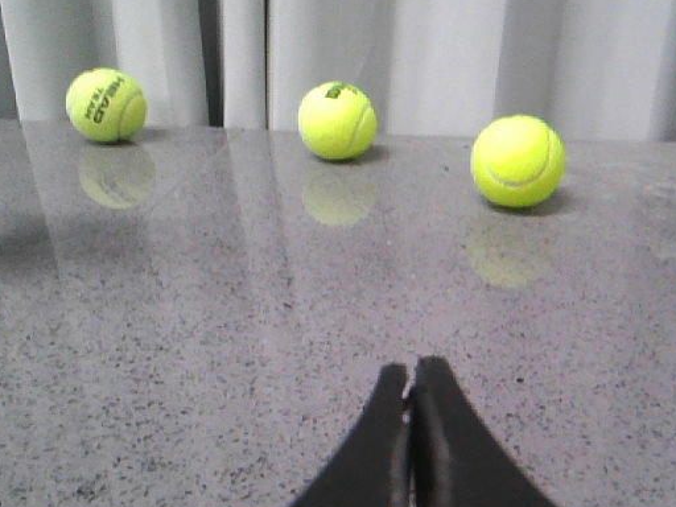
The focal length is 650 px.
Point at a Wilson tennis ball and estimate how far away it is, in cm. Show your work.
Pixel: (518, 153)
Endpoints: (472, 161), (564, 161)
Size in the image = 564 - 472 = 92 px
True size ≈ 6.5 cm
Depth = focal length * true size / size in the image = 650 * 6.5 / 92 = 45.9 cm
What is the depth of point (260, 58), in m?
0.651
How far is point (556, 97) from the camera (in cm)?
68.8
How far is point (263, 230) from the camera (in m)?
0.427
